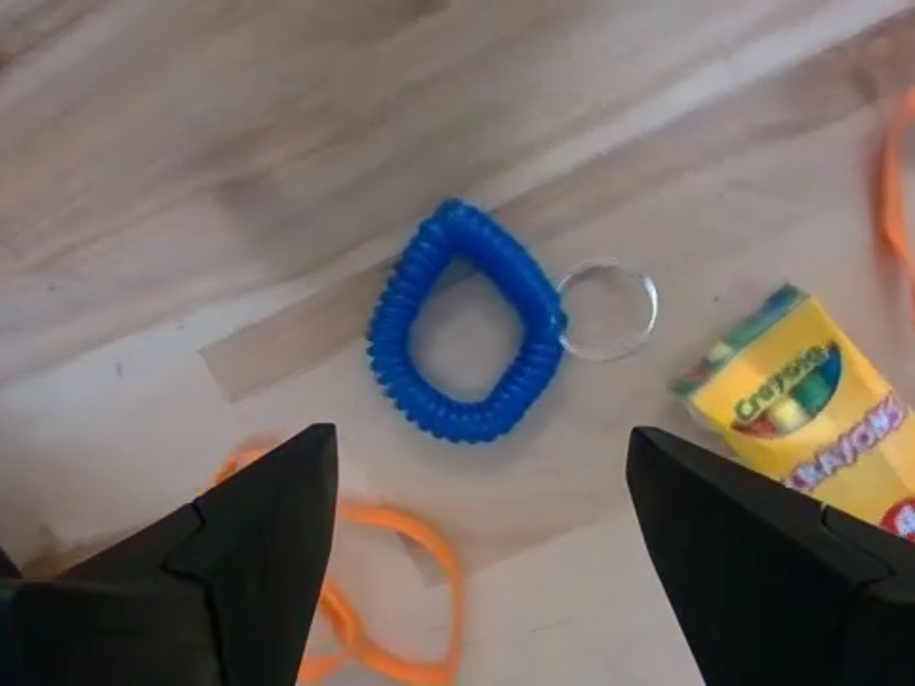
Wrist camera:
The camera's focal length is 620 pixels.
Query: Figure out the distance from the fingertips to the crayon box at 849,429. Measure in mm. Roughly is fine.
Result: Something like 92 millimetres.
